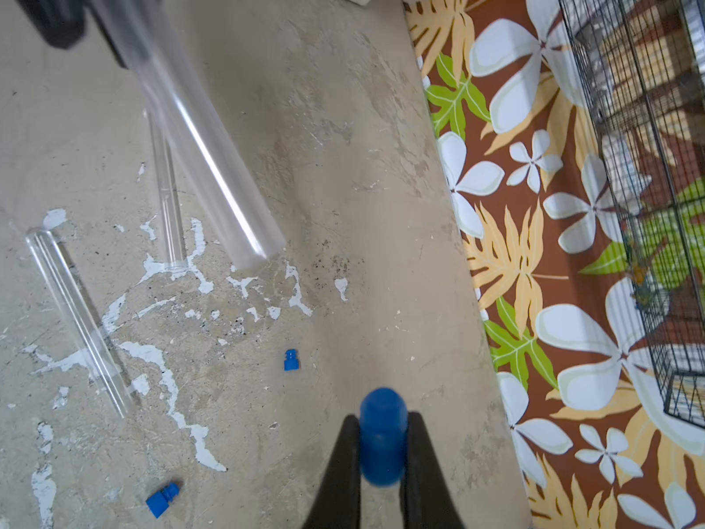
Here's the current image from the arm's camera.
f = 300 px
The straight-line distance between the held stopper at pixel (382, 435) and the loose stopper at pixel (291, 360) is 27 cm.
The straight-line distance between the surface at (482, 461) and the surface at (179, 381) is 51 cm.
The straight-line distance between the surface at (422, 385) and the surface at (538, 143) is 44 cm.
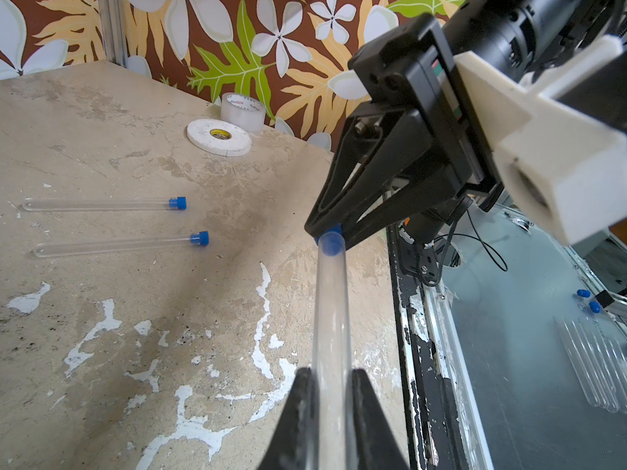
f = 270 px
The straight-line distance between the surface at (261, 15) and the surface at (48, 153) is 48 cm.
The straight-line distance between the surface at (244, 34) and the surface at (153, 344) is 65 cm.
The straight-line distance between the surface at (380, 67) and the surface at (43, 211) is 40 cm.
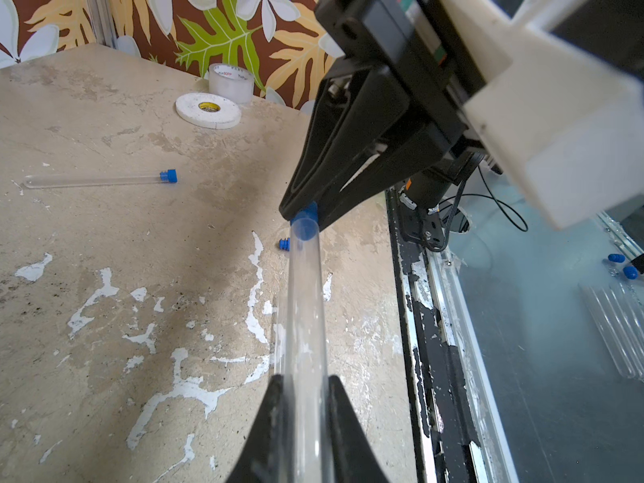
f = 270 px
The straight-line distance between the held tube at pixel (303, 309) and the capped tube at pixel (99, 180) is 37 cm.
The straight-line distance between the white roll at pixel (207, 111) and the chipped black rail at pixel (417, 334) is 52 cm.
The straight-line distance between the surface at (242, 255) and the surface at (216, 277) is 4 cm.
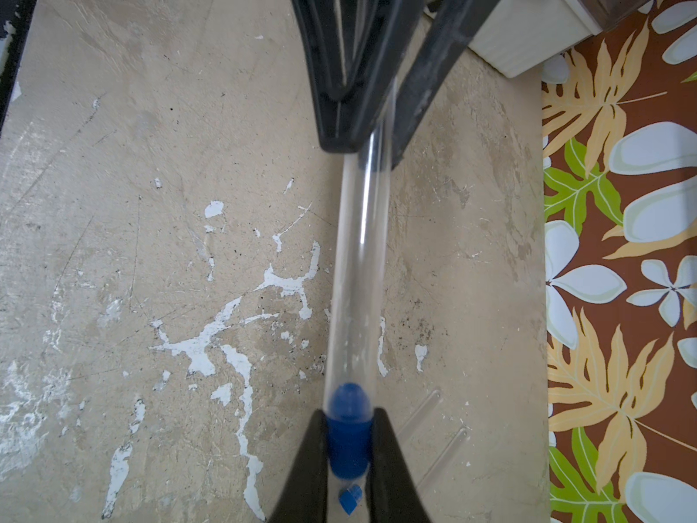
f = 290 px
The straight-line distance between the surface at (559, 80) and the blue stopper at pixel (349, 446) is 81 cm.
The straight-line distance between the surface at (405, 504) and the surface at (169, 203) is 24 cm.
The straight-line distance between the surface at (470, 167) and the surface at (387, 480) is 45 cm.
